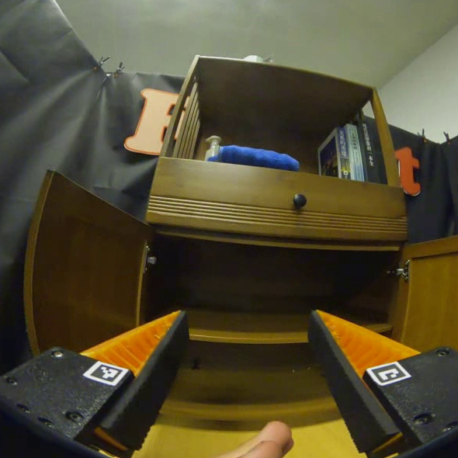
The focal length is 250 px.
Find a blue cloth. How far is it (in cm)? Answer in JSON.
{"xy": [241, 155], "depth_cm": 49.6}
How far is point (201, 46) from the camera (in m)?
1.891
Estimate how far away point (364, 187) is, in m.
0.481
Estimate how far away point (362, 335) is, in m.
0.100
